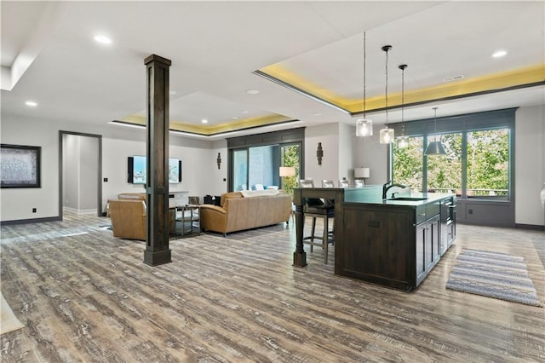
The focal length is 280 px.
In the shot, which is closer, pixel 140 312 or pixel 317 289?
pixel 140 312

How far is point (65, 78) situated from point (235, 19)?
332 cm

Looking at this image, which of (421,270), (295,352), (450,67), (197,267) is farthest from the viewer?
(450,67)

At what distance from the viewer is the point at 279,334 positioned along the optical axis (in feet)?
6.61

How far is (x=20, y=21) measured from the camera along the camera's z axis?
130 inches

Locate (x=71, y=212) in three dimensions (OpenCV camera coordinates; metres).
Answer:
(-6.69, 1.03, 9.35)

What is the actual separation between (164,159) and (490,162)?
23.6 feet

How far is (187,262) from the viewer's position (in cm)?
376

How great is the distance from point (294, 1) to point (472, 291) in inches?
127

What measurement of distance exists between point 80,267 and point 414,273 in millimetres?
3893

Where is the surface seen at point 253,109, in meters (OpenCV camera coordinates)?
(-0.53, -1.99, 7.80)

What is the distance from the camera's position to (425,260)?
3.09 m

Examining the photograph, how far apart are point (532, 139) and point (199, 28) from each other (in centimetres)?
713

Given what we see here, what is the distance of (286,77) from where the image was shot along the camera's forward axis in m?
5.17

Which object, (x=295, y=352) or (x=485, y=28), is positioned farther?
(x=485, y=28)

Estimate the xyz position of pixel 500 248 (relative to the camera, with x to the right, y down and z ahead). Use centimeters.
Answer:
(364, 107, 450)

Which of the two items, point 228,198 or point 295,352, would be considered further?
point 228,198

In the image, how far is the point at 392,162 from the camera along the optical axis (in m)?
7.94

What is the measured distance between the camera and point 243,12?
2.64m

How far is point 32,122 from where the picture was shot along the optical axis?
7098 mm

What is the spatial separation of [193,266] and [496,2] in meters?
4.54

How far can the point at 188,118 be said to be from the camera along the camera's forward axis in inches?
352

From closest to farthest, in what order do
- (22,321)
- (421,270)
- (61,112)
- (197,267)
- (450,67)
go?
(22,321), (421,270), (197,267), (450,67), (61,112)
